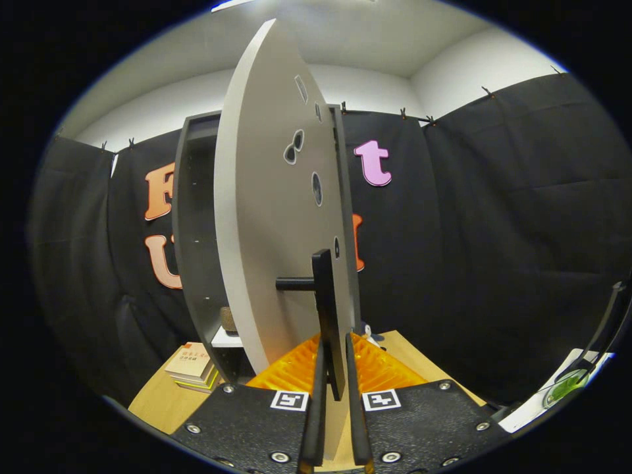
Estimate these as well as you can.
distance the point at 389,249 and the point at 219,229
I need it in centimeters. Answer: I'd say 93.8 centimeters.
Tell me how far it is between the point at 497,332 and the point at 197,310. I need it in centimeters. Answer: Looks like 114.9 centimeters.
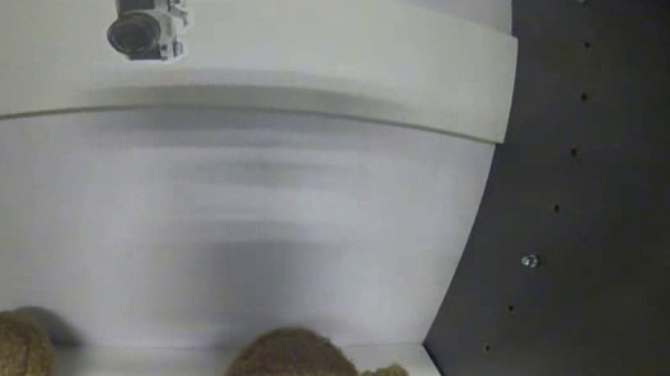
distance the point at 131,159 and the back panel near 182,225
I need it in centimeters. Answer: I'd say 4.4 centimeters.
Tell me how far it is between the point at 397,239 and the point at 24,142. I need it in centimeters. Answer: Looks like 19.3 centimeters.
